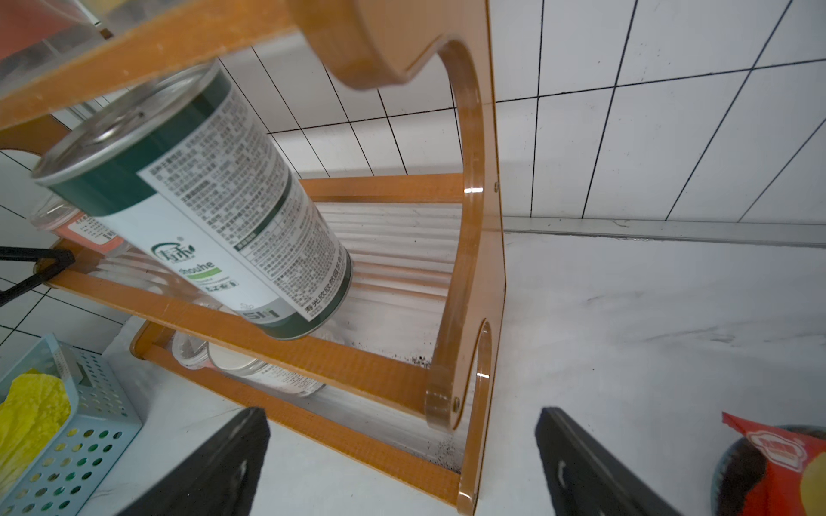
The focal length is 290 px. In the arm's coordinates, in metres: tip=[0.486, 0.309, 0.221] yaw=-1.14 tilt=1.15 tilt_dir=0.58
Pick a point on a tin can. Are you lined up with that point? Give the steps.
Tin can: pixel (173, 167)
Spot straight below the gripper: (469, 468)
Gap right in the image ≈ -0.063 m
Gap up in the image ≈ 0.065 m
Image right, in the arm's axes = (cos(yaw), sin(yaw)) = (cos(-1.14), sin(-1.14)) = (0.418, -0.909)
Image up, in the arm's axes = (-sin(yaw), cos(yaw)) = (0.909, 0.418)
Move = gap right × image right + gap up × image up = -0.063 × (0.418, -0.909) + 0.065 × (0.909, 0.418) = (0.033, 0.084) m
Goal = tip + move = (0.486, 0.309) + (0.033, 0.084) = (0.519, 0.393) m
Length of the move = √(0.033² + 0.084²) = 0.090 m
Lined up (within 0.02 m)? 0.090 ≥ 0.02, so no
